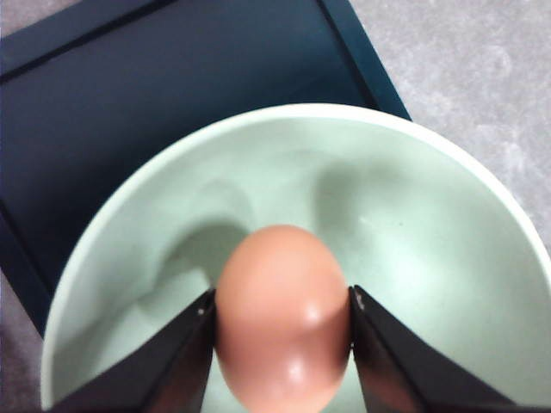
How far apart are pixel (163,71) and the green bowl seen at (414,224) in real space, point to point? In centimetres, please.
11
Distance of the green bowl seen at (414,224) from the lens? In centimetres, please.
14
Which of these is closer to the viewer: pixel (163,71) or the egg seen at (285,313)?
egg seen at (285,313)
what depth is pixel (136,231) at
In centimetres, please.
11
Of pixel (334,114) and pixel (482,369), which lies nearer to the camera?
pixel (334,114)
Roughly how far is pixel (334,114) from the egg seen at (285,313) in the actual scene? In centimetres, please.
5
